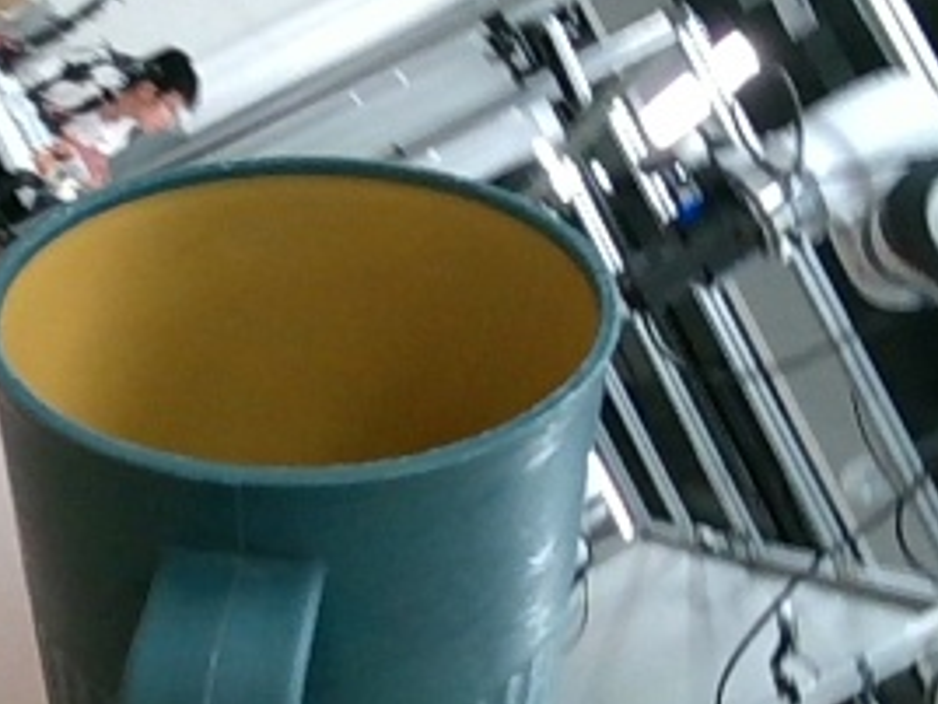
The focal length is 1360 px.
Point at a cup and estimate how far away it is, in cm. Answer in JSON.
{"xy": [299, 387], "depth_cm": 22.7}
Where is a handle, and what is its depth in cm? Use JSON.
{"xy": [222, 649], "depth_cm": 13.8}
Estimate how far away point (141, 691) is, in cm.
13.5
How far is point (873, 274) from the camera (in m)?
1.11
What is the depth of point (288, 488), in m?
0.14
